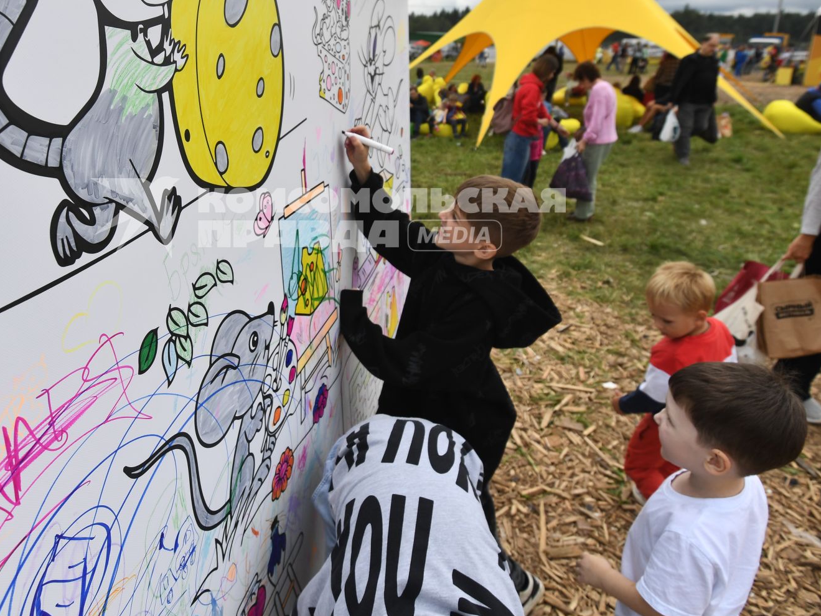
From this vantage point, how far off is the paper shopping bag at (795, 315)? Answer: 2.02 metres
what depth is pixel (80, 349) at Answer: 0.84 metres
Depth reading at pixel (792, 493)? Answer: 2.01 metres
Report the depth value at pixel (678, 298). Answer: 1.65 metres
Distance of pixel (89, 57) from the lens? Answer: 0.83 metres
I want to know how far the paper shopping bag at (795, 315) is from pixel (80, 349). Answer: 2.09 metres
